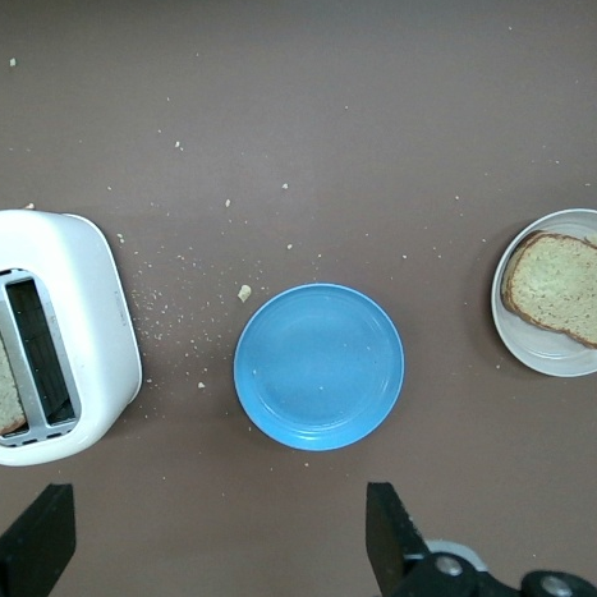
Seen through the front of a slide of this image, which side holds the toaster, left or right? left
If I rotate the picture 270 degrees clockwise, is the gripper below or above the toaster? above
